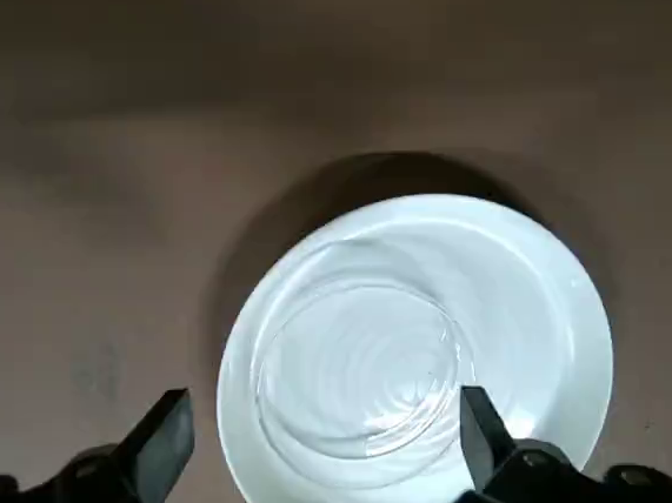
> Q: how far are the fingertips from the white plate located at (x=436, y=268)?
0.082 metres
